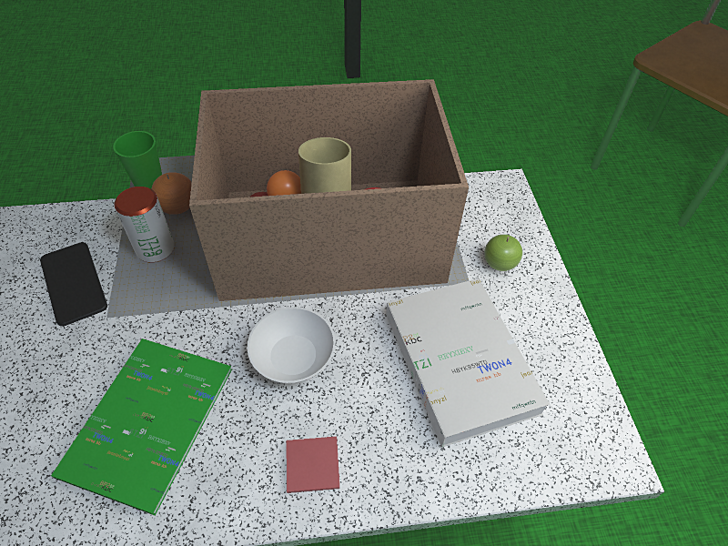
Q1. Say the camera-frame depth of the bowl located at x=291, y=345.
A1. 0.877 m from the camera.

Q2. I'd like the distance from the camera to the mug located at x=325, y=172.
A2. Looks like 0.843 m.

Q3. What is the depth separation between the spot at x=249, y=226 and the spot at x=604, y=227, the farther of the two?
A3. by 1.208 m

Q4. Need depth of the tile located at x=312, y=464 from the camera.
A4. That's 0.762 m.

